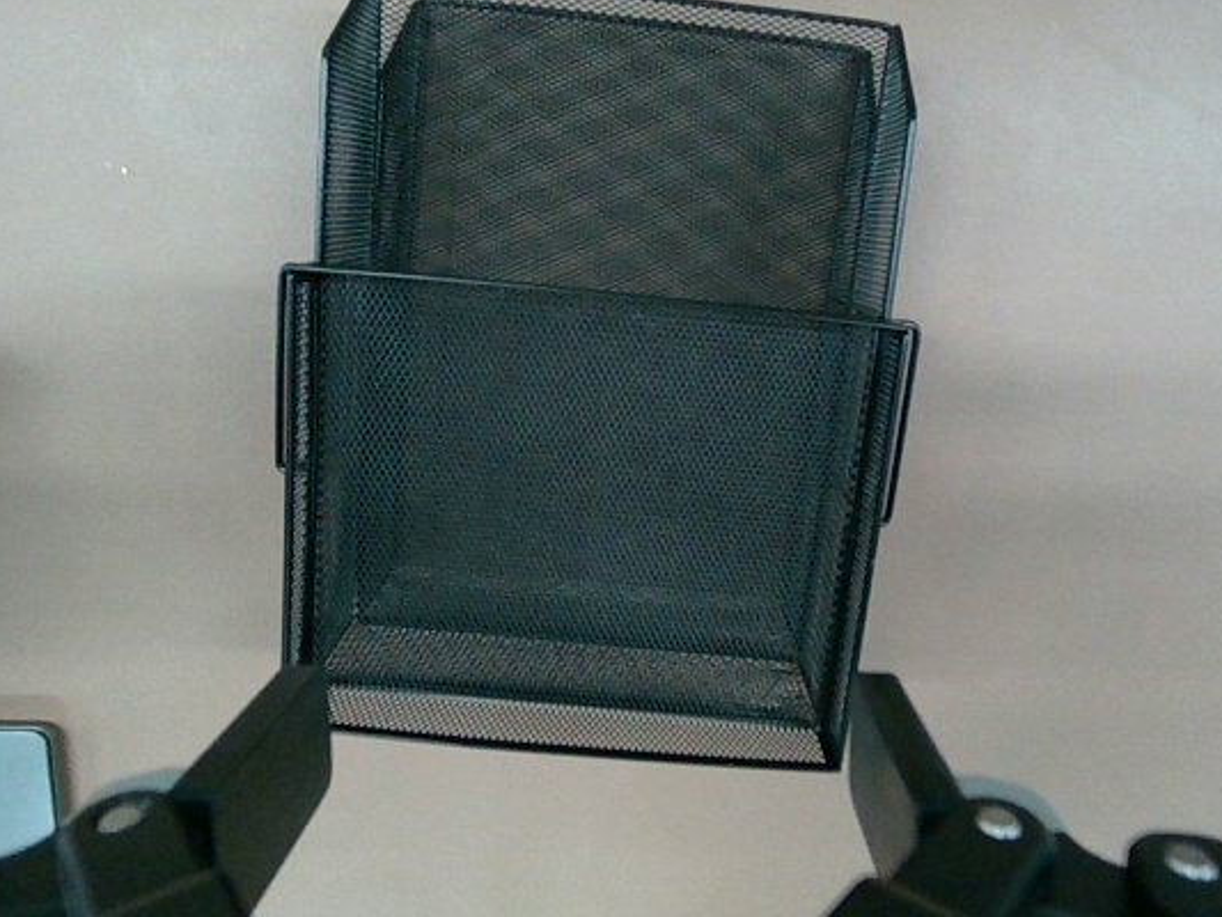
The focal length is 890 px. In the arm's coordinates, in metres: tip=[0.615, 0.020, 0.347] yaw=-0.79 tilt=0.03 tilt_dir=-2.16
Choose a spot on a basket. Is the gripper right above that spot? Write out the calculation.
Basket: at (583, 514)
Where the gripper would land: (628, 386)
Gap right in the picture ≈ -0.027 m
Gap up in the picture ≈ -0.073 m
Picture right, in the arm's axes = (cos(yaw), sin(yaw)) = (cos(-0.79), sin(-0.79)) = (0.704, -0.710)
Picture up, in the arm's axes = (-sin(yaw), cos(yaw)) = (0.710, 0.704)
Move = gap right × picture right + gap up × picture up = -0.027 × (0.704, -0.710) + (-0.073) × (0.710, 0.704) = (-0.071, -0.032) m
New position = tip + move = (0.615, 0.020) + (-0.071, -0.032) = (0.544, -0.012) m
Distance to move = √((-0.071)² + (-0.032)²) = 0.078 m
Lined up (within 0.02 m)? 0.078 ≥ 0.02, so no
